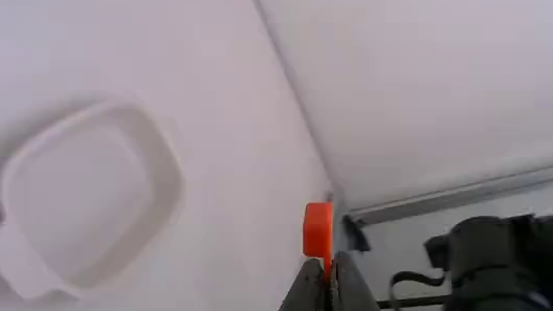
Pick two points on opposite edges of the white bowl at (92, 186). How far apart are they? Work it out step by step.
Actual size ~ 14.3 cm
Opposite edges: (28, 141), (131, 261)
Size in pixels = sqrt((131 - 28)**2 + (261 - 141)**2) = 158 px
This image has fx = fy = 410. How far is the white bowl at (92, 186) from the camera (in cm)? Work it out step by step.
Depth = focal length * actual size / size in pixels = 410 * 14.3 / 158 = 37.1 cm
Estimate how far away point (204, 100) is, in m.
0.628
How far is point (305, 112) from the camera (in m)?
1.002
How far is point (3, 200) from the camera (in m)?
0.288
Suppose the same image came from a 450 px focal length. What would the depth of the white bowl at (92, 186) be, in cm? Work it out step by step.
Depth = focal length * actual size / size in pixels = 450 * 14.3 / 158 = 40.7 cm
